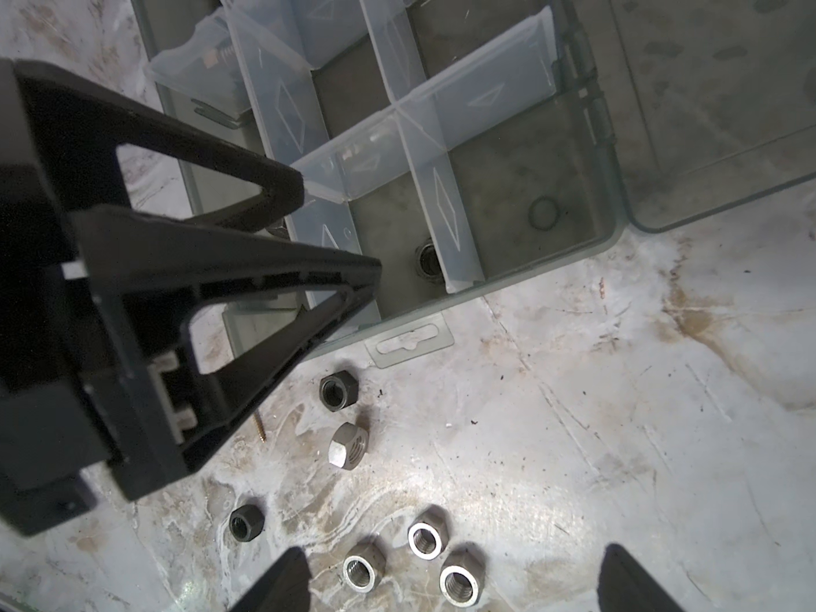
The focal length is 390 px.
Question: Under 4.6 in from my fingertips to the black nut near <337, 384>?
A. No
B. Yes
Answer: A

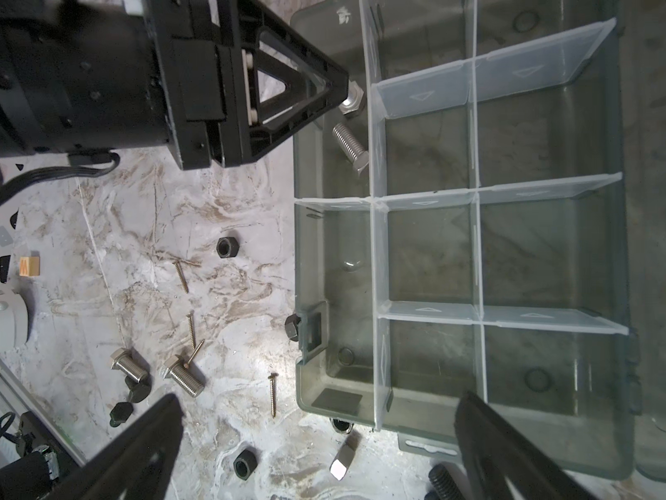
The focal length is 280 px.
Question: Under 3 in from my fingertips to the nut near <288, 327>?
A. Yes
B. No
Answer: B

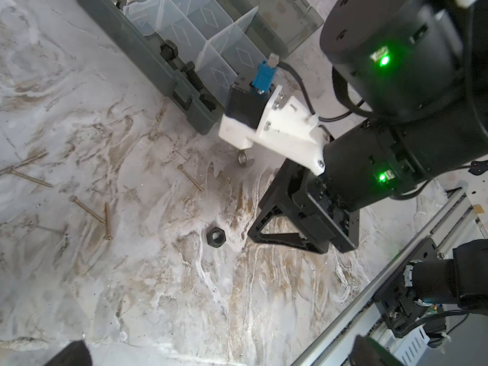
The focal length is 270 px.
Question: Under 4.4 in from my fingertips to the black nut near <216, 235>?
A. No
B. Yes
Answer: A

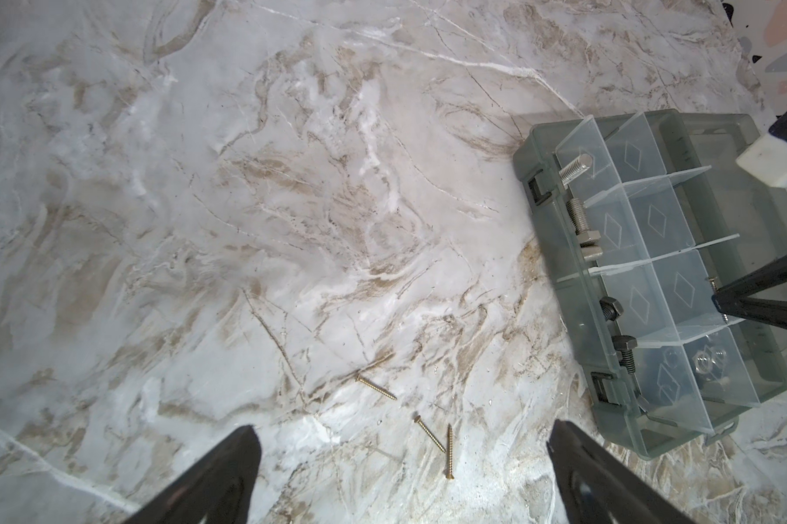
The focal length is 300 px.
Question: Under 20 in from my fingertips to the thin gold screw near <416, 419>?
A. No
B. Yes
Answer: B

